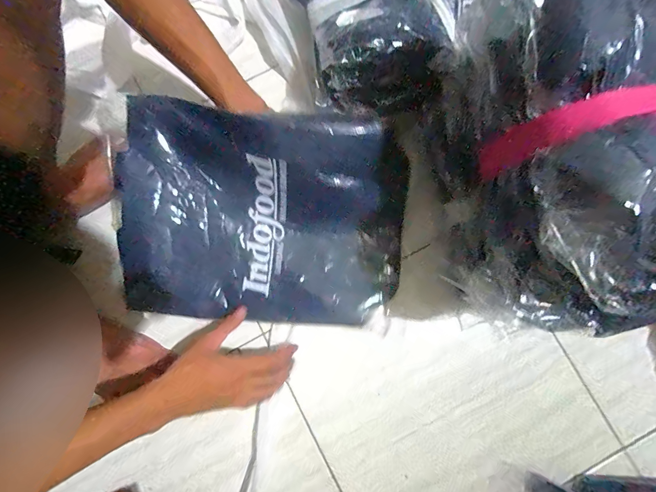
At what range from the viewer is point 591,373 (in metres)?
0.48

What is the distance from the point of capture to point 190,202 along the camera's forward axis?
0.46 metres

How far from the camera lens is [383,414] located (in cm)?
49.1

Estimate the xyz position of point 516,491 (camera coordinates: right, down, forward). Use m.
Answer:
(0.266, 0.346, 0.449)

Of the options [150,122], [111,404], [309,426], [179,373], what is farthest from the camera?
[309,426]

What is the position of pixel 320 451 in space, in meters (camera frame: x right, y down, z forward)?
(-0.012, 0.306, 0.475)

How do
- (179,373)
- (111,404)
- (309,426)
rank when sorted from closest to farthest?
(111,404), (179,373), (309,426)

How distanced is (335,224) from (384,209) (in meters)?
0.08

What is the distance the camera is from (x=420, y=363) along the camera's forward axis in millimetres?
495

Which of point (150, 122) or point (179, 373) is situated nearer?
point (179, 373)

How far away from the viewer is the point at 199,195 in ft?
1.52

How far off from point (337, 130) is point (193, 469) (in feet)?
1.75

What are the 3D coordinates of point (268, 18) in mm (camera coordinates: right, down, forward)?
(-99, -375, 524)

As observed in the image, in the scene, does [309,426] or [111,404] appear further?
[309,426]

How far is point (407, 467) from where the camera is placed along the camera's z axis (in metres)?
0.48

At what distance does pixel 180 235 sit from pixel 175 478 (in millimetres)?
362

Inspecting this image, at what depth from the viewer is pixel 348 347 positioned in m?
0.50

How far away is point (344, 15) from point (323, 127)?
176 millimetres

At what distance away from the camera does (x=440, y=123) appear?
419 mm

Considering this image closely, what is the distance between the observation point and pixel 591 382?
48.4 centimetres

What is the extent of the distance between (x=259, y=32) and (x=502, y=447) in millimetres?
773

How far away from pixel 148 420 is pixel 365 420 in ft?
0.98
